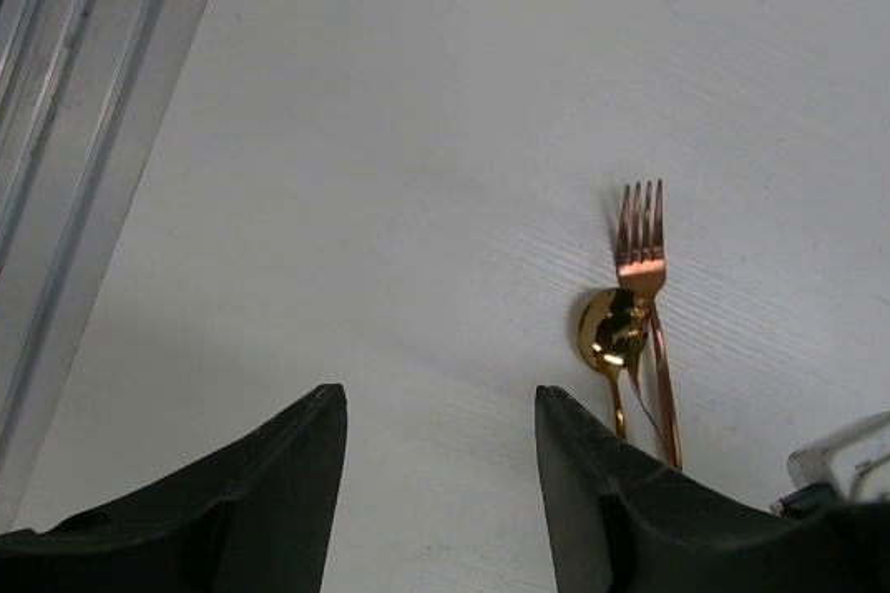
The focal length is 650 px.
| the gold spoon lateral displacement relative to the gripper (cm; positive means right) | 8 |
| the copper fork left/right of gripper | right |
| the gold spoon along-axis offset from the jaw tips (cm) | 13 |
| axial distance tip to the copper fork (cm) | 17 |
